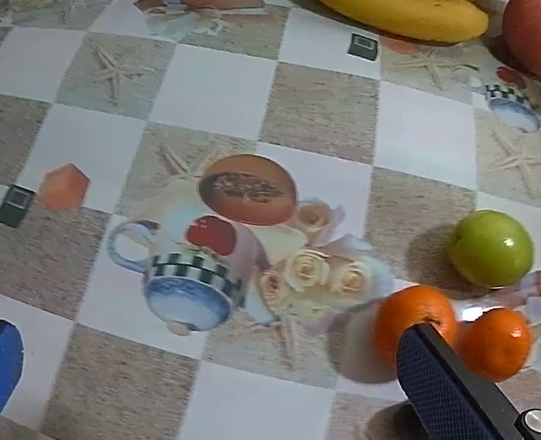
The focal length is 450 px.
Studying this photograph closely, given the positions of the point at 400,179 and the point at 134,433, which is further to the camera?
the point at 400,179

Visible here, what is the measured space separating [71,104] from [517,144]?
0.289 metres

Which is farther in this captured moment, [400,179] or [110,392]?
[400,179]

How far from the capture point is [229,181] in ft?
0.801

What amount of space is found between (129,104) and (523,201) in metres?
0.251

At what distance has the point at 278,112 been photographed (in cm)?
26.1

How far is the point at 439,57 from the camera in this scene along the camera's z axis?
0.292 meters

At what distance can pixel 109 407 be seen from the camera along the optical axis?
19.4 cm

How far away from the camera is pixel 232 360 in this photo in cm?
20.9

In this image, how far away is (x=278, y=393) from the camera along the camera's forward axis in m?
0.204

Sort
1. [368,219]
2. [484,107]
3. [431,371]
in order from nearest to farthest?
[431,371], [368,219], [484,107]

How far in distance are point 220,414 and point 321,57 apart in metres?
0.220

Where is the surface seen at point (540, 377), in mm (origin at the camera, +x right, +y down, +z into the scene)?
(154, 89, 211)

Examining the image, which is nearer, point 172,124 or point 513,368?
point 513,368

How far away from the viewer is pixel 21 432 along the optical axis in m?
0.183

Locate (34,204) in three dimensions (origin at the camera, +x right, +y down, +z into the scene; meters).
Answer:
(-0.133, -0.008, 0.231)

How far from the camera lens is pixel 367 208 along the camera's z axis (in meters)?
0.243

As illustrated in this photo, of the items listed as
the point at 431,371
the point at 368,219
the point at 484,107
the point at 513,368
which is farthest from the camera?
the point at 484,107

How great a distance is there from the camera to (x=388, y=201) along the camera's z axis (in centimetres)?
24.4

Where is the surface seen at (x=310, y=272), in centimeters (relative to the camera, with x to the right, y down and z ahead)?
(2.1, 2.7, 22.8)

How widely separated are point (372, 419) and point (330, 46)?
22.6 cm

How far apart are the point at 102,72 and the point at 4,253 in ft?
0.428

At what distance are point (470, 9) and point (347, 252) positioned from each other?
196 mm
